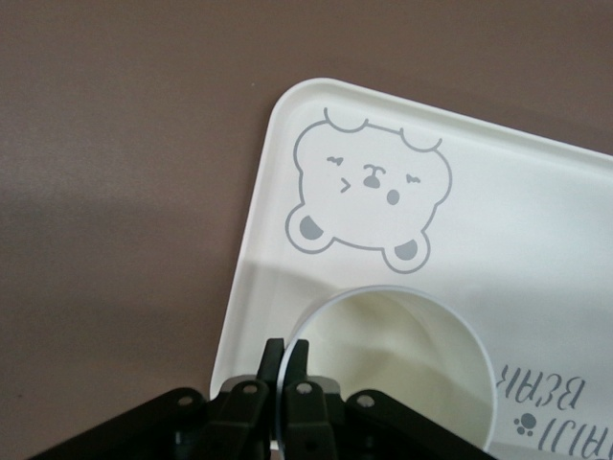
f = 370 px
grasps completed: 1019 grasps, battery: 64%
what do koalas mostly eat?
eucalyptus leaves
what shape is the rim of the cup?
round, like a circle
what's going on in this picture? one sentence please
a black gripper is at the rim of a white cup over a white tray decorated with a cartoon bear, all on a brown surface.
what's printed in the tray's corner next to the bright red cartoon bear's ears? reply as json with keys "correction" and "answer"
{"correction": "the bear isn't bright red, it's drawn in grey", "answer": "just the grey bear's face, with one eye shut like a wink"}
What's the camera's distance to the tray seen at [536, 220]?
24.6 cm
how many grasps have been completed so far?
1019 grasps have been completed so far.
